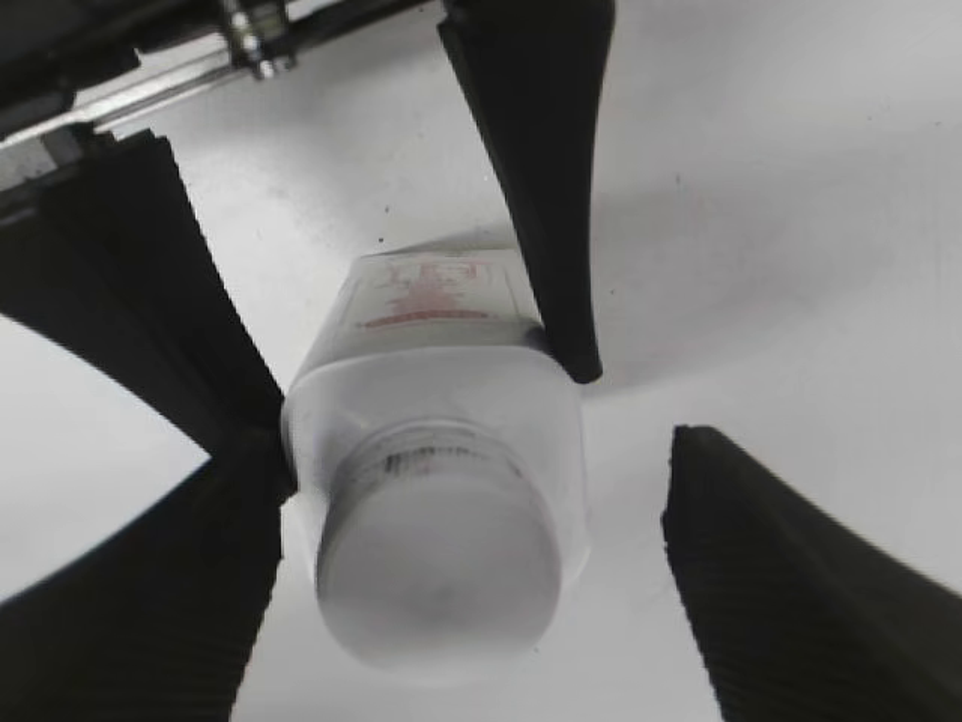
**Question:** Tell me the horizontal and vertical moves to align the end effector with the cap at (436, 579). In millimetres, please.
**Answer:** left 6 mm, down 6 mm

